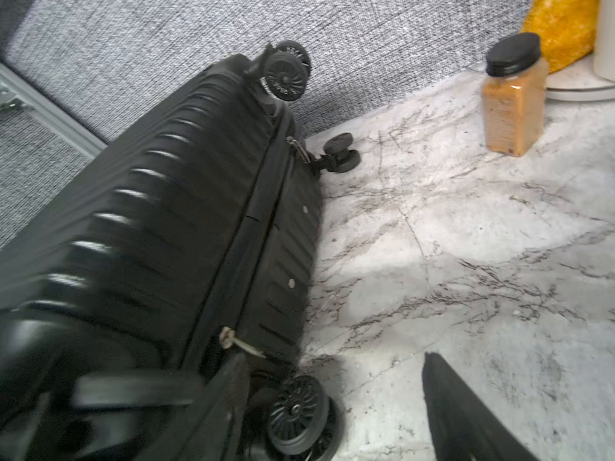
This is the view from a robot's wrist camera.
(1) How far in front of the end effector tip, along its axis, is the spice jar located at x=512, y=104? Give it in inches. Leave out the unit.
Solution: 8.2
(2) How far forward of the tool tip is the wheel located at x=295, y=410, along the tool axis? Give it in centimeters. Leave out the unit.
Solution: 6.3
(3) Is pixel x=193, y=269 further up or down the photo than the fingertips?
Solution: Up
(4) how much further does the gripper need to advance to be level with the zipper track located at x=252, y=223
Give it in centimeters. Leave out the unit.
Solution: 15.4
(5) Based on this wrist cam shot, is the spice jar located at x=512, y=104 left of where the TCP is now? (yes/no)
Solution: No
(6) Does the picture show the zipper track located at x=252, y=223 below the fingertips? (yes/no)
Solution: No
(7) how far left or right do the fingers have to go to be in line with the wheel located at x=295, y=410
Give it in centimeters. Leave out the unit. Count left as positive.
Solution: 3.4
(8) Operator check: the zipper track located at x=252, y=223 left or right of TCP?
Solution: left
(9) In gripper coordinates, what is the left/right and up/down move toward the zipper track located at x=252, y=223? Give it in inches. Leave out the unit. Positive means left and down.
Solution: (3.2, 0.8)
